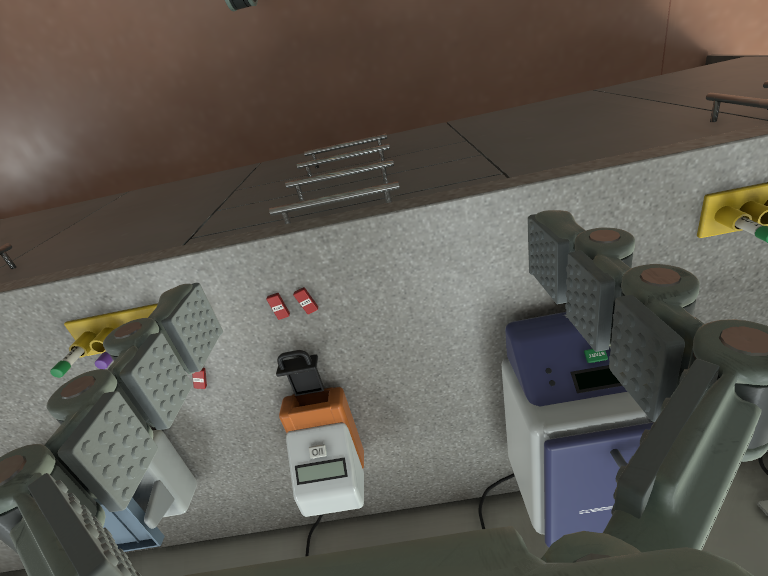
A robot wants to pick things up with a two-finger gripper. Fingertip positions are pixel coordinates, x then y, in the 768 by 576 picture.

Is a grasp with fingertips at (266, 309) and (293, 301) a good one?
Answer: Yes

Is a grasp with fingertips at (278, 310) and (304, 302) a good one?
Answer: No

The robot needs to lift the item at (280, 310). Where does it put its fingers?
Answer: [[265, 308], [291, 300]]

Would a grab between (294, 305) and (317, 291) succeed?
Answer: Yes

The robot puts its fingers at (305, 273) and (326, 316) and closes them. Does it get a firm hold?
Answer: No

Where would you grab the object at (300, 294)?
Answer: [[294, 305], [318, 293]]

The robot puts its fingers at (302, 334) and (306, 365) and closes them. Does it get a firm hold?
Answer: Yes

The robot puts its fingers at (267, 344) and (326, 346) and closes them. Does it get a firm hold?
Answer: Yes

